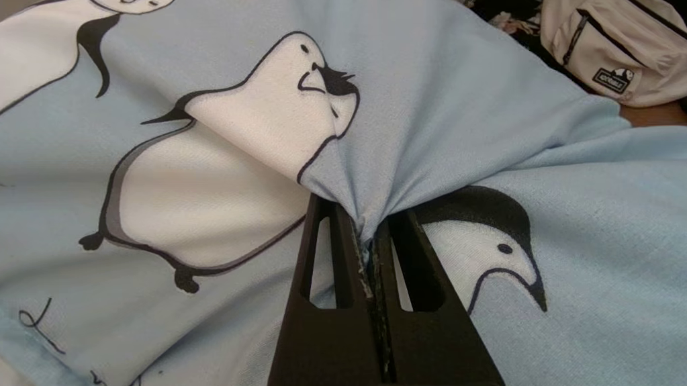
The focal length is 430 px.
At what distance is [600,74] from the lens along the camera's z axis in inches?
29.42

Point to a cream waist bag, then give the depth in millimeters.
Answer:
(627,41), 711 millimeters

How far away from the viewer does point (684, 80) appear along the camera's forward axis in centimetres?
71.7

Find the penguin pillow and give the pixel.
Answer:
(198,176)

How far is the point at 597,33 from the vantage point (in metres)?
0.730

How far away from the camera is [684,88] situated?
719 mm

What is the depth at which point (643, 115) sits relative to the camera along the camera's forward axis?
74.2 cm

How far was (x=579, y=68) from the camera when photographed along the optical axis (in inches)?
30.04
